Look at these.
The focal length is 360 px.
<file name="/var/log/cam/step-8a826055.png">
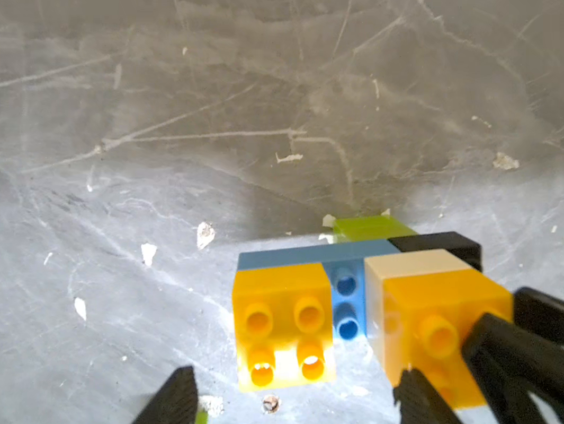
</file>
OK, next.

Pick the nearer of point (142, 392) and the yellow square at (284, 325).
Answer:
yellow square at (284, 325)
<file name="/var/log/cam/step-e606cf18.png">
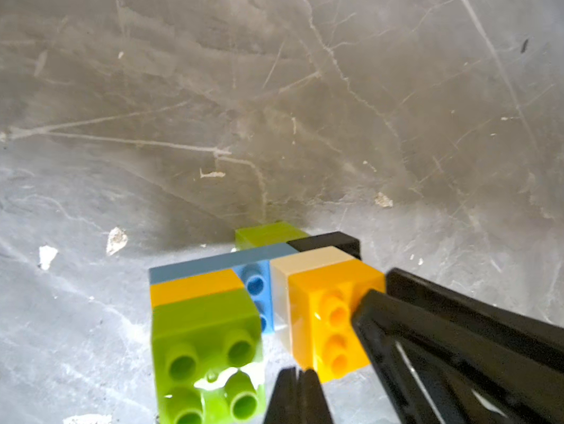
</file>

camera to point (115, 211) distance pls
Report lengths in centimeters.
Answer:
18.0
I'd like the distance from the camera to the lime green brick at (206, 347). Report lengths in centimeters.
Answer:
10.6
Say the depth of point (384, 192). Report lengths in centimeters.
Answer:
24.3
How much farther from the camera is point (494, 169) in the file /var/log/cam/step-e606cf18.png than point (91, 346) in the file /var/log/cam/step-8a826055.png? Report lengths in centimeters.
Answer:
9.2
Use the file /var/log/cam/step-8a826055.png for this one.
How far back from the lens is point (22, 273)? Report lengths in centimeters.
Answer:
18.2
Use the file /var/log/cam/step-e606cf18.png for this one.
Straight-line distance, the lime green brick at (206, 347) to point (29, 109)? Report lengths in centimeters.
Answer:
13.2
